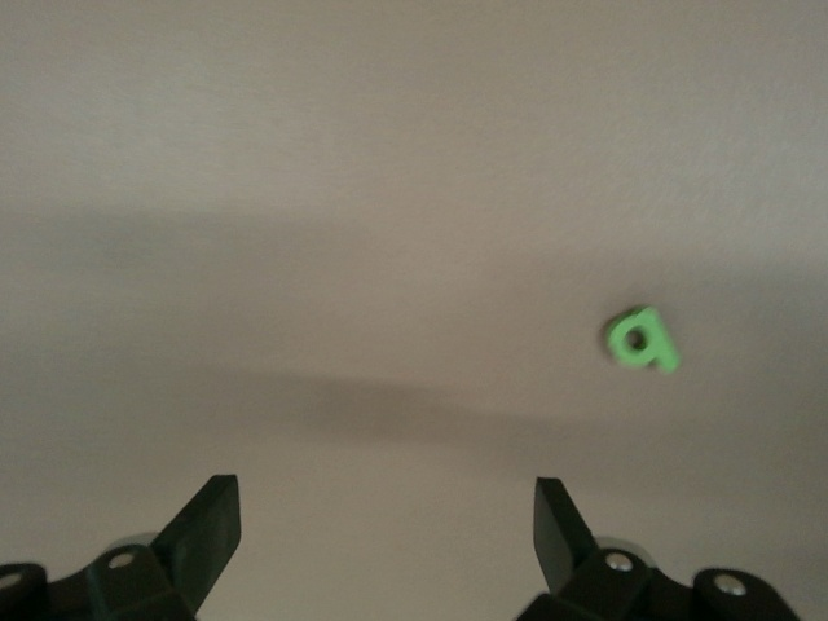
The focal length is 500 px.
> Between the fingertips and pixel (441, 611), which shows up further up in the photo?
the fingertips
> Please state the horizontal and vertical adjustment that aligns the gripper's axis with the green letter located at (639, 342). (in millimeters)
right 113 millimeters / up 44 millimeters
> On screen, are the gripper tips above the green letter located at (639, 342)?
no
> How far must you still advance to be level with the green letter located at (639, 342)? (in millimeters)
71 millimeters
